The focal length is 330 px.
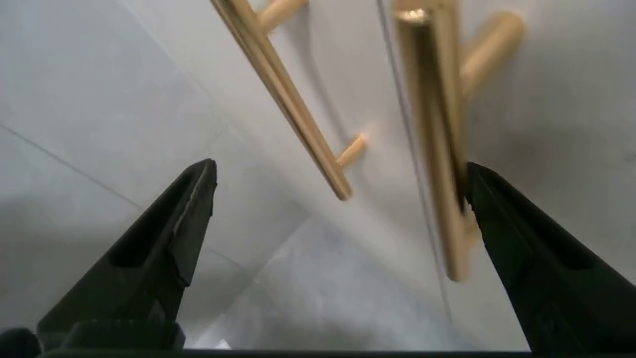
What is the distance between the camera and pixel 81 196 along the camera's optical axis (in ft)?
1.618

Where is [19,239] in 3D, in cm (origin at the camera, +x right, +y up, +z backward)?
(-43.9, -9.0, -47.7)

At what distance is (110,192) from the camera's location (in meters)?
0.520

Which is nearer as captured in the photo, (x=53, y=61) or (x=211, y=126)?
(x=53, y=61)

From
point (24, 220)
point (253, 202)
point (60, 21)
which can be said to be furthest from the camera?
point (253, 202)

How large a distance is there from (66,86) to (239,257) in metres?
0.514

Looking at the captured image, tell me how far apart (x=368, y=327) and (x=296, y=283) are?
0.212 metres

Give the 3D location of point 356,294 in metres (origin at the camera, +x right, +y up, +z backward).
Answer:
(0.090, -0.272, -0.759)

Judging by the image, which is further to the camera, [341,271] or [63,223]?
[341,271]

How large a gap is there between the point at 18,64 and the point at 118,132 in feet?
0.414

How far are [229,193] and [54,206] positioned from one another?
27.4 centimetres

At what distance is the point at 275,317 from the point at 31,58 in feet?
2.275

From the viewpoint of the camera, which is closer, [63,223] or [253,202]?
[63,223]

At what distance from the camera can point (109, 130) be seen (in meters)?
0.449

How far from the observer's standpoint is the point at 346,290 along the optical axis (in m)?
0.773

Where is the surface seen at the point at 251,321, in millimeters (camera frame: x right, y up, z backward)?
(-168, -369, -836)

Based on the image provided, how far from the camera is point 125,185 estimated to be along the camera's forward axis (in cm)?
50.5

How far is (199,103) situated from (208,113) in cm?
2.1

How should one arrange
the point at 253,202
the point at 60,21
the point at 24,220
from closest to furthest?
the point at 60,21
the point at 24,220
the point at 253,202

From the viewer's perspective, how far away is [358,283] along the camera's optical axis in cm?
77.1

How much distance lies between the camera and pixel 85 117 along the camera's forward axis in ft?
1.395

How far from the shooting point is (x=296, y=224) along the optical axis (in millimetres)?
853

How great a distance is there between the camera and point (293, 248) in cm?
88.7
